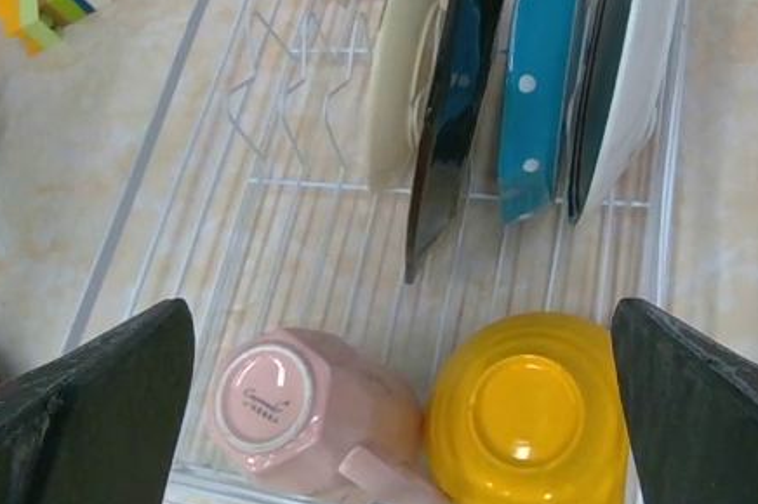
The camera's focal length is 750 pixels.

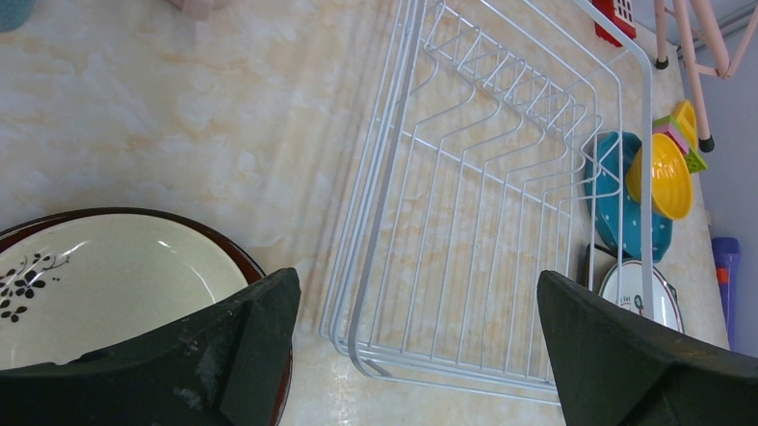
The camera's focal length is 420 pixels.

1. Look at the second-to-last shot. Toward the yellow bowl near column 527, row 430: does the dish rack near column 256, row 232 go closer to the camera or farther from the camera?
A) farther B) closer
B)
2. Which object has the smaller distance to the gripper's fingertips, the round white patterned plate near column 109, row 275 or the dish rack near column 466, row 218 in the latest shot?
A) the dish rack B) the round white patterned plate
B)
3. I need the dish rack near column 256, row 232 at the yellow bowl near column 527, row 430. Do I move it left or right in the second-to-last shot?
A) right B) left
A)
